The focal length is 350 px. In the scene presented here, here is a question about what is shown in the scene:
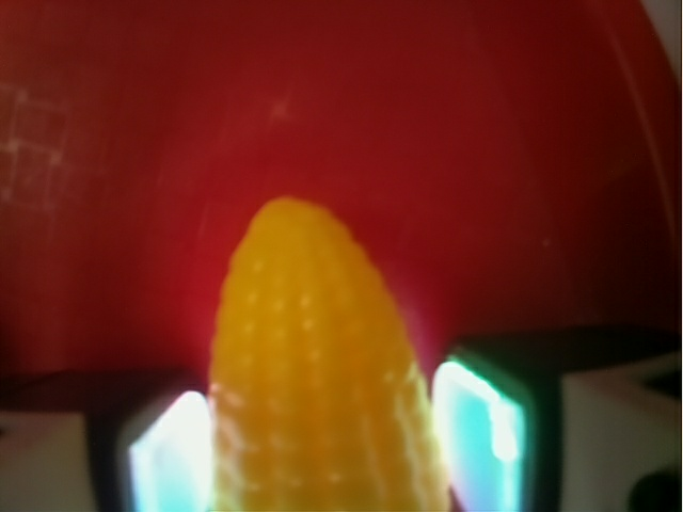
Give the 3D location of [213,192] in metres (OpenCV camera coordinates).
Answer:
(-0.019, -0.012, 0.060)

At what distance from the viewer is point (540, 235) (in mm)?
64

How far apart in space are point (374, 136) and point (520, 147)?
26 millimetres

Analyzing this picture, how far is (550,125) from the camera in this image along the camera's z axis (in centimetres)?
5.9

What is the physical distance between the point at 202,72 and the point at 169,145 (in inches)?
0.51

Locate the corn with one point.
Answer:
[314,374]

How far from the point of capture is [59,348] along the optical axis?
2.49 inches

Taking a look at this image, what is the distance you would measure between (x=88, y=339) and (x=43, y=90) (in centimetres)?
4.4

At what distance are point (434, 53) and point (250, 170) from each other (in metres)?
0.04

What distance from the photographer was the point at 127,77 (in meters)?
0.06

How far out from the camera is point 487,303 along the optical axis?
0.217ft

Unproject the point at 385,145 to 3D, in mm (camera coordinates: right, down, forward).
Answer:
(10, -20, 59)

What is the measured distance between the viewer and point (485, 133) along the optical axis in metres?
0.06

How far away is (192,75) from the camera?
5.5 cm

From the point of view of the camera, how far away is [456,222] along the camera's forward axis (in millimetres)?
63
